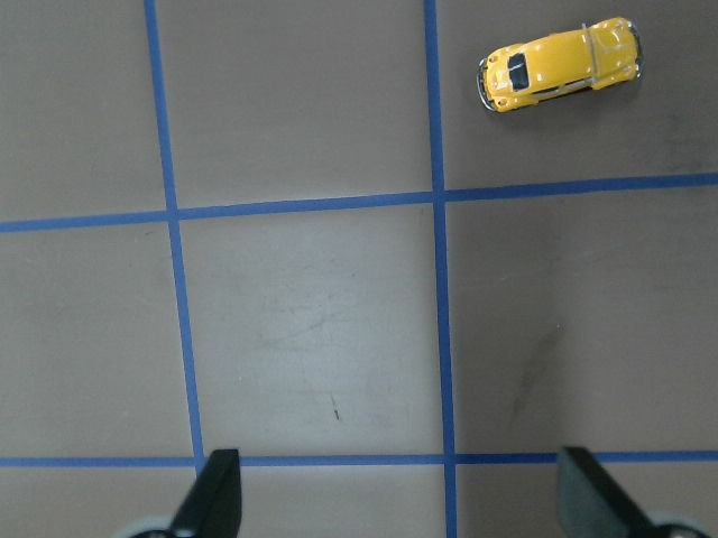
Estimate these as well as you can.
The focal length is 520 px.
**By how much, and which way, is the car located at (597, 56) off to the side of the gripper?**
Right: 16 cm.

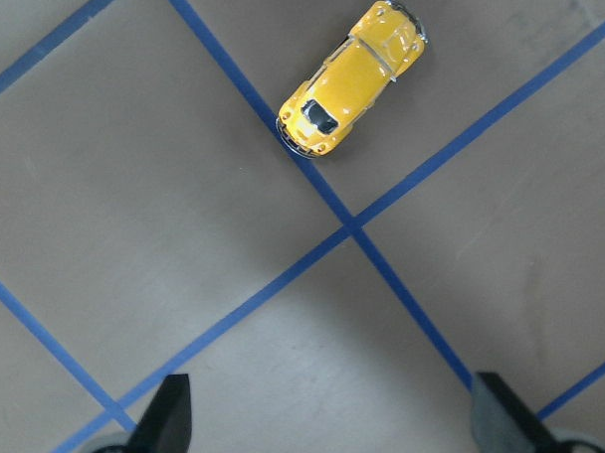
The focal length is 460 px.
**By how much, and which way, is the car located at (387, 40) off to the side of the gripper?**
Right: 5 cm.

